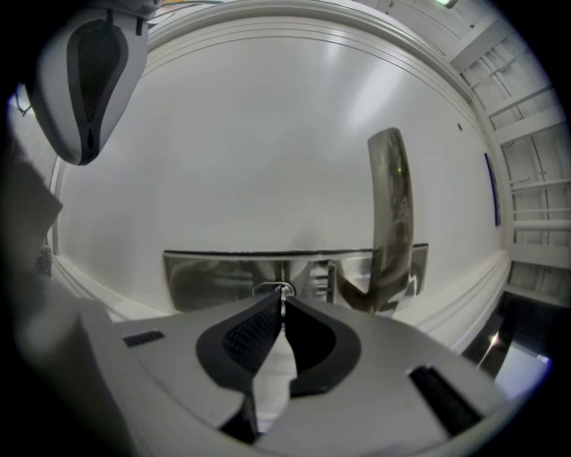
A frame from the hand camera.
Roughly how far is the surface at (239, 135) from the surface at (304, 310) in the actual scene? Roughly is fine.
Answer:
approximately 7 in
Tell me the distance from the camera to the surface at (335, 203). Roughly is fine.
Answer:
approximately 5 in
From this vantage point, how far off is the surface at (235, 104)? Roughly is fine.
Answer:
approximately 5 in
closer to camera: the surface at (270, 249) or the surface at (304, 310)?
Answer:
the surface at (304, 310)
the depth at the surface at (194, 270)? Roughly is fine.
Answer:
approximately 4 in
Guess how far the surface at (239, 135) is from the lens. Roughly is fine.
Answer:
approximately 5 in
